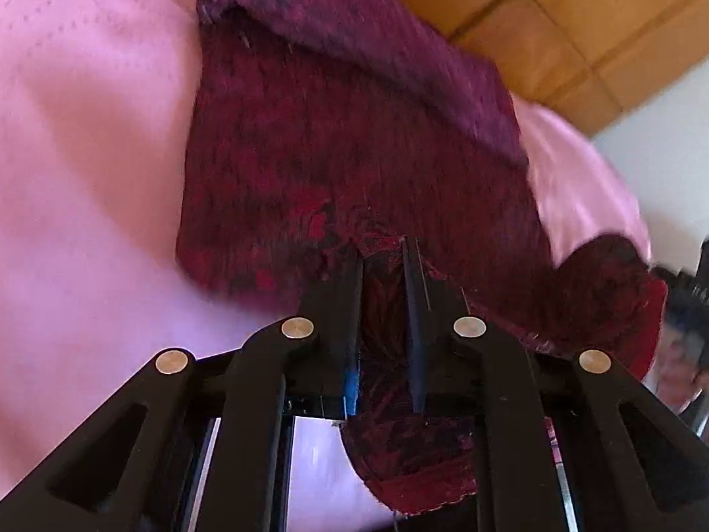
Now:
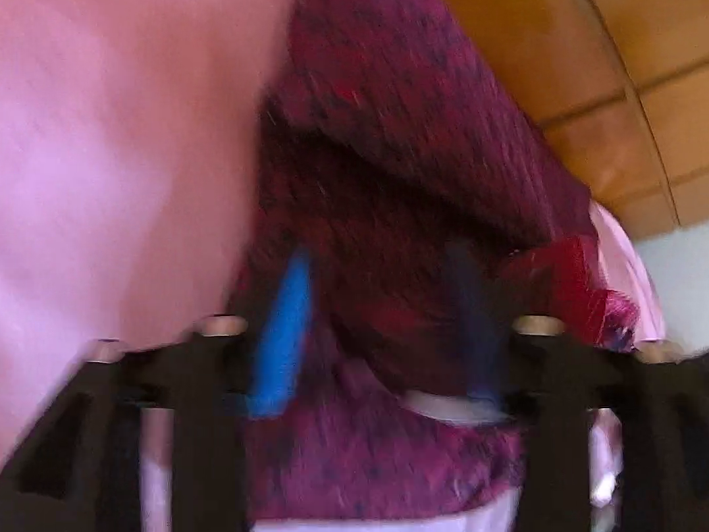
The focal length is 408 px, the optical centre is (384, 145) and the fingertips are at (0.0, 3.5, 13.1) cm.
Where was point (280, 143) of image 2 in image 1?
[213, 27]
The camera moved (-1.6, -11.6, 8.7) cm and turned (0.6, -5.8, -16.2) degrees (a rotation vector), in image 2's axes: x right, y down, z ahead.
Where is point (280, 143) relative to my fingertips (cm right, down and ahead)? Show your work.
In image 1: (213, 27)
Lens distortion: too large to triangulate
Estimated depth ~ 19.8 cm
Right of the camera = (x - centre x) * depth / focal length = (280 - 384) * 19.8 / 408 = -5.0 cm
Down from the camera = (y - centre y) * depth / focal length = (143 - 145) * 19.8 / 408 = -0.1 cm
Offset = (right, down, depth) - fingertips = (-5.0, -0.1, 19.8) - (0.0, 3.5, 13.1) = (-5.0, -3.6, 6.7) cm
If I closed now, would that point be between the fingertips? no
